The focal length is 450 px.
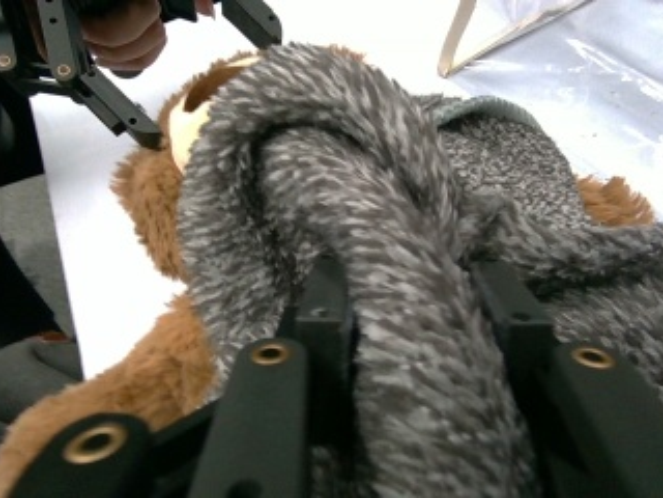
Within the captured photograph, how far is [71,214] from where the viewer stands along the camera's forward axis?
333 millimetres

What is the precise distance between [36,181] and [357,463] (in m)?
1.874

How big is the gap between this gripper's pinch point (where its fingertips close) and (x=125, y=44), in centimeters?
22.1

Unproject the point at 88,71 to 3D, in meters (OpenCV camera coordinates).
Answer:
(-0.102, -0.074, 0.194)

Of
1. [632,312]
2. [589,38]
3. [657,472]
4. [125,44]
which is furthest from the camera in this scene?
[589,38]

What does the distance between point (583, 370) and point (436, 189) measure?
4.2 centimetres

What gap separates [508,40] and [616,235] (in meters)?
0.323

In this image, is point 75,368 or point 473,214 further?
point 75,368

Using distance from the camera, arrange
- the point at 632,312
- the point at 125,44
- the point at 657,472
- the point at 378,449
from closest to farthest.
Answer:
the point at 657,472, the point at 378,449, the point at 632,312, the point at 125,44

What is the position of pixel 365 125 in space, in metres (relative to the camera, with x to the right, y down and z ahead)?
(0.007, -0.025, 0.091)

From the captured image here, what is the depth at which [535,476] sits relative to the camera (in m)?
0.067

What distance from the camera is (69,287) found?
29.1 centimetres

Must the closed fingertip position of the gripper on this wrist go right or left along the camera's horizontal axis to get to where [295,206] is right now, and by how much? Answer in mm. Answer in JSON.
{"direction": "left", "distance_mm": 23}

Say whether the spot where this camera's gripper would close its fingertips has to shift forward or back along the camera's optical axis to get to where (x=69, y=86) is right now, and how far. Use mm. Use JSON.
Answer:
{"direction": "forward", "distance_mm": 78}

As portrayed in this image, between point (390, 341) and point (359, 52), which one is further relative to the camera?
point (359, 52)

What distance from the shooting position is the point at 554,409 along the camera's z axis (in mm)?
63

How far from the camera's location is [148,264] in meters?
0.289

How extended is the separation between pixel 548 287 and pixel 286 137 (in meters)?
0.066

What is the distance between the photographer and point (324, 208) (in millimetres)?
86

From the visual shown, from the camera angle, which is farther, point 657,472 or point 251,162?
point 251,162

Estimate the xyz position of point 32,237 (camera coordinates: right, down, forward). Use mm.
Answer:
(-924, -35, 1443)

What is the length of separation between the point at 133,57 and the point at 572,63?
0.990 ft

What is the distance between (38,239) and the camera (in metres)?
1.429

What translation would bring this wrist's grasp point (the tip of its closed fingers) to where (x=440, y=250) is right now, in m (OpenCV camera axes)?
(0.004, -0.008, -0.031)

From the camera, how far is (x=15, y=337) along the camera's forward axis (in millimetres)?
520

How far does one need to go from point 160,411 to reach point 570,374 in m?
0.142

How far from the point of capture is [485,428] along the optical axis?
6.4 cm
